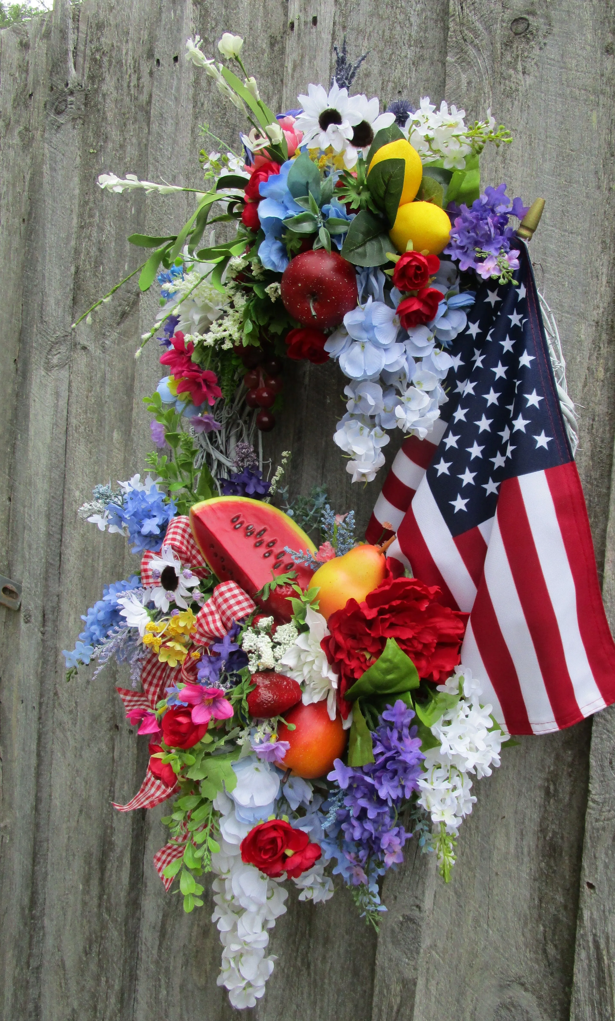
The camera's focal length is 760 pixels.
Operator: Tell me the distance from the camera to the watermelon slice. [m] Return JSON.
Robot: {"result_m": 0.729}
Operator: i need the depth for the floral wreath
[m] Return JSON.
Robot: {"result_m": 0.686}
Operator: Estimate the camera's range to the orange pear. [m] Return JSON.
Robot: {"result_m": 0.678}
